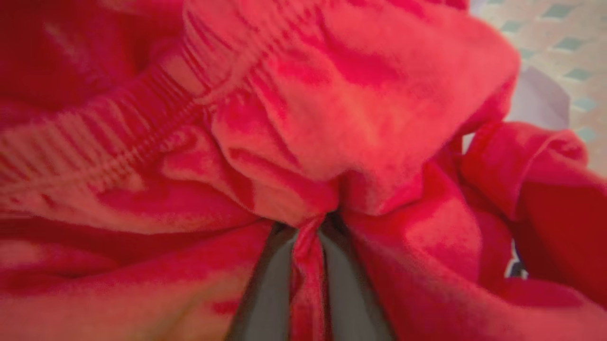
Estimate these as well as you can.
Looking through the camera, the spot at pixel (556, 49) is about 17 cm away.
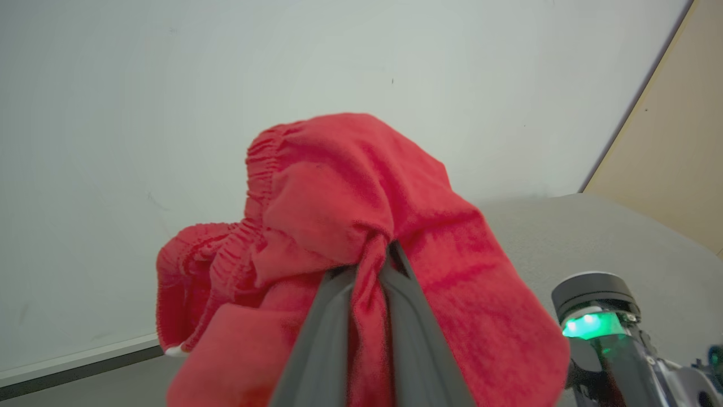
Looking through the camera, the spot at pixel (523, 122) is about 84 cm away.
